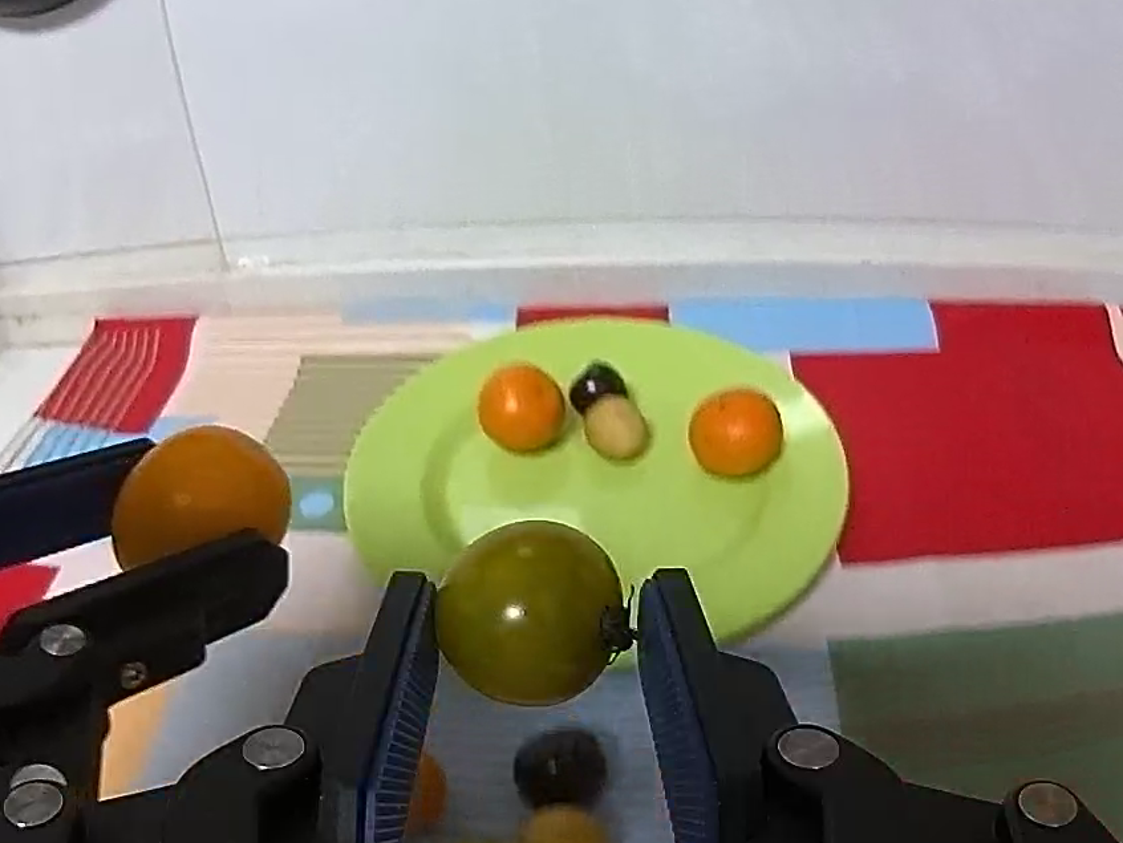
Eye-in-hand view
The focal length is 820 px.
A hand sweeping in sideways from the right side of the frame would come level with which one first, the green fruit at (528, 608) or the orange at (205, 482)?
the green fruit

To move the green fruit at (528, 608) onto the spot of the orange at (205, 482) by the shortest path, which way does it go in the image, left or right?
left

